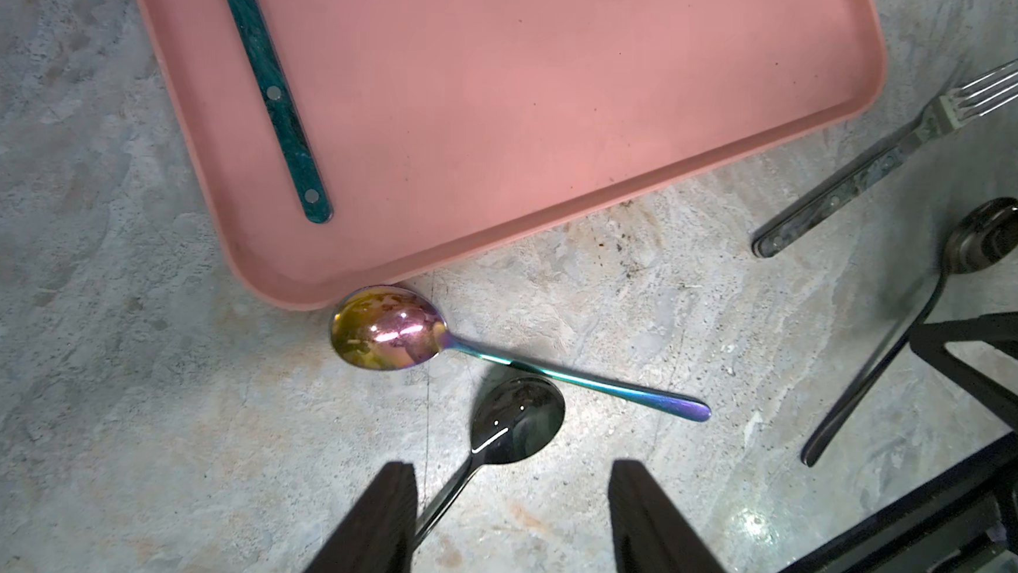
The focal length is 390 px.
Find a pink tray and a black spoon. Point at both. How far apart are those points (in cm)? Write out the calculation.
Pink tray: pixel (534, 51), depth ≈ 21.2 cm
Black spoon: pixel (518, 420), depth ≈ 19.0 cm
Difference across the image ≈ 17.8 cm
Depth difference = 21.2 − 19.0 = 2.2 cm
Total distance = √(difference across the image² + depth difference²) = √(17.8² + 2.2²) = 17.9 cm
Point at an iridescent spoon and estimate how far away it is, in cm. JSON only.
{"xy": [389, 335], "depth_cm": 17.5}
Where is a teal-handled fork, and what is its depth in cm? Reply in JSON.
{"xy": [269, 76], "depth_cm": 18.3}
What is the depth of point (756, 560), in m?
0.23
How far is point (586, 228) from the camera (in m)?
0.22
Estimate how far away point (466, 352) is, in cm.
20.0
